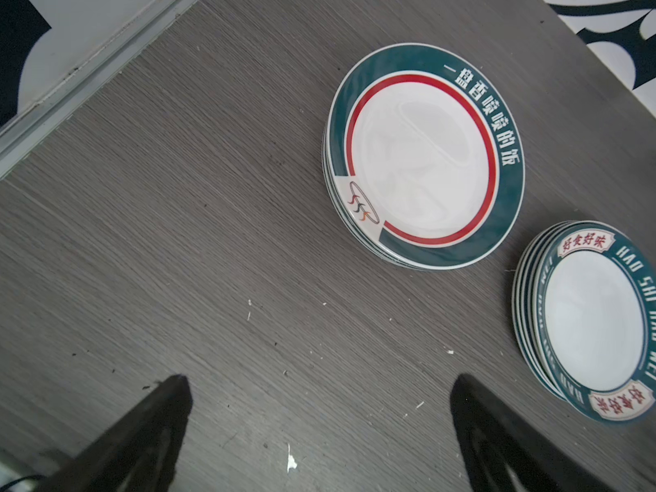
Which object lies further away from the lens, the surface at <240, 174> or the surface at <587, 96>?
Answer:
The surface at <587, 96>.
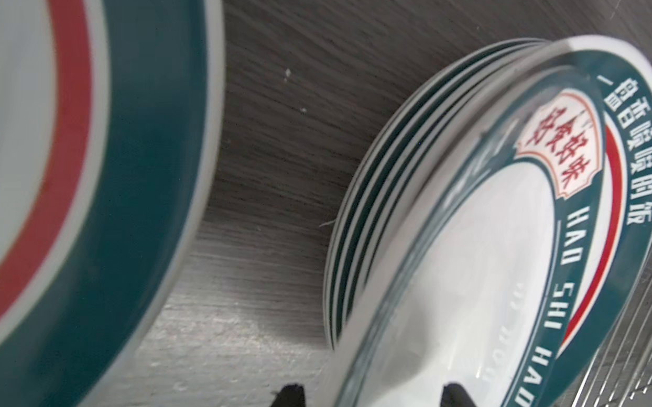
Which object lies further away from the lens, the surface at <382, 73> or the surface at <113, 355>?
Answer:
The surface at <382, 73>.
